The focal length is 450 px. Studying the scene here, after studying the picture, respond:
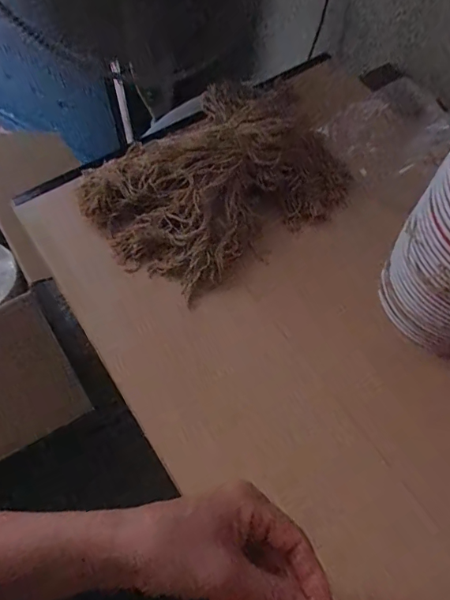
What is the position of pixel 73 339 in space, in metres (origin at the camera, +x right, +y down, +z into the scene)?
(-0.265, 0.068, 0.780)

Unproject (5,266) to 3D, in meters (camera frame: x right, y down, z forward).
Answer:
(-0.396, -0.061, 0.805)

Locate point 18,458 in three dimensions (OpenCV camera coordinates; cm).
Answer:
(-33.4, 25.6, 72.0)

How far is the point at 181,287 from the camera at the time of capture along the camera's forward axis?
1.847 ft

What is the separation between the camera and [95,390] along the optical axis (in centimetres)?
76.2

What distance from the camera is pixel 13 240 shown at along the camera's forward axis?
2.707 ft

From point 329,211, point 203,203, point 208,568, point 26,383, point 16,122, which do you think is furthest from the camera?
point 16,122

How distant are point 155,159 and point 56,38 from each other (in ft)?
2.900

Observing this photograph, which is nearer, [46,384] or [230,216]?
[230,216]

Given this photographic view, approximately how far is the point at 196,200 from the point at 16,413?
18.65 inches

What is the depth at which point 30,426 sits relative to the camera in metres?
0.737

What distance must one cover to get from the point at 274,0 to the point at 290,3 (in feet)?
0.111

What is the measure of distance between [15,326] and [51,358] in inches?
3.22

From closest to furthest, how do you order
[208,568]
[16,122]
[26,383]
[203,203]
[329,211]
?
1. [208,568]
2. [203,203]
3. [329,211]
4. [26,383]
5. [16,122]

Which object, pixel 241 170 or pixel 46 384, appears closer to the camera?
pixel 241 170

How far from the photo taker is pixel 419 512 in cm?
55.9

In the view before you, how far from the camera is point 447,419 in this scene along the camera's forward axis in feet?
1.812

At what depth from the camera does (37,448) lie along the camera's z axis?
73.0 cm

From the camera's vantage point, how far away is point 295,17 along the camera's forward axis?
0.876 metres

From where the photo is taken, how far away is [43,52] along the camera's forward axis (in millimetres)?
1271

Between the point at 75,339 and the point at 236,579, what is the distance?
0.579 m

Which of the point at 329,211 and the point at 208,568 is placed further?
the point at 329,211

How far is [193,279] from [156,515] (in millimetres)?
313
